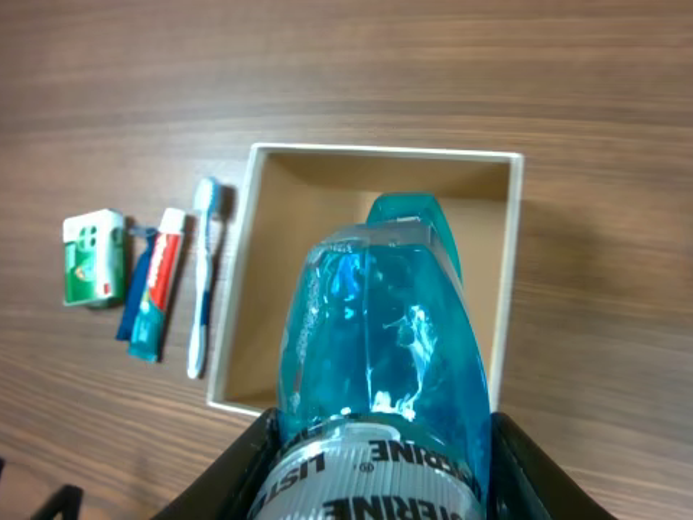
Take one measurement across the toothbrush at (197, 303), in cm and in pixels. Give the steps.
Real span ≈ 18.3 cm
Opposite edges: (190, 377), (209, 177)
Span in the image = sqrt((209 - 190)^2 + (377 - 177)^2) = 201 px
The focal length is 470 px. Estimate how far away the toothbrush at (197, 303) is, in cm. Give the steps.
Distance from the camera = focal length * real span / span in the image = 470 * 18.3 / 201 = 42.8 cm
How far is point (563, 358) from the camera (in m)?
0.358
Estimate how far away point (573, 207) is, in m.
0.373
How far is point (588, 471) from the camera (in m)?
0.343
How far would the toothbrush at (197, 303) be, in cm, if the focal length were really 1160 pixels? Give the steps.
Distance from the camera = focal length * real span / span in the image = 1160 * 18.3 / 201 = 105.6 cm
